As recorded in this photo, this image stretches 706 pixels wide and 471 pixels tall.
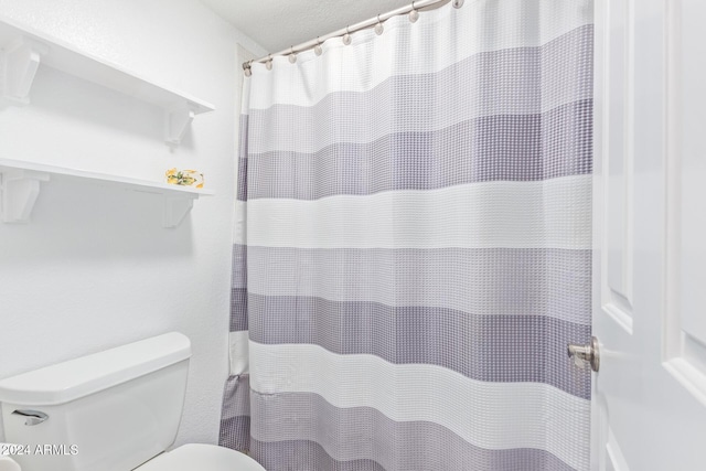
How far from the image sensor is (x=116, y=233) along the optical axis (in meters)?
1.14

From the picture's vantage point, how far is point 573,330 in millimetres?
891

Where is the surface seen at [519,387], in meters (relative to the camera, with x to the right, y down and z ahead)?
(0.49, 0.45, 1.01)

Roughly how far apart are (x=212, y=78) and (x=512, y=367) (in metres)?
1.60

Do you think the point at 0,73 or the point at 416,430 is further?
the point at 416,430

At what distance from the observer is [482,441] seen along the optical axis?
1.02 meters

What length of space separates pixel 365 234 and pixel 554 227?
63 centimetres

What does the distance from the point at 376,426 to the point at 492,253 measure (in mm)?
789

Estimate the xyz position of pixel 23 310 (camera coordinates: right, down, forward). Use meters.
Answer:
(-0.88, 0.20, 0.92)

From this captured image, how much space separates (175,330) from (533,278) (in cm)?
128

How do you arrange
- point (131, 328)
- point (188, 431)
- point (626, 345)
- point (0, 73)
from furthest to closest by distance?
1. point (188, 431)
2. point (131, 328)
3. point (0, 73)
4. point (626, 345)

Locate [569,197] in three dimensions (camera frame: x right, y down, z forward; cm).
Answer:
(57, -10, 90)

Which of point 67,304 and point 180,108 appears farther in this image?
point 180,108

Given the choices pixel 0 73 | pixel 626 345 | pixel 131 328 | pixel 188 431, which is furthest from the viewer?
pixel 188 431

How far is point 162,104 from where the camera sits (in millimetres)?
1264

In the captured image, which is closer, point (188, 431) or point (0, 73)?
point (0, 73)

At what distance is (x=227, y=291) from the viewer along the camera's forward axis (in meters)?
1.59

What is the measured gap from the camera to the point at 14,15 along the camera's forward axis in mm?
916

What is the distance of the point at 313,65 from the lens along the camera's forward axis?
149 cm

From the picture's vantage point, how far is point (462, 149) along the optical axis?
1.11 meters

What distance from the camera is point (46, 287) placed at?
3.17ft

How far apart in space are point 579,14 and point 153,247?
1.50 meters

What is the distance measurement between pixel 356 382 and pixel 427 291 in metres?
0.46
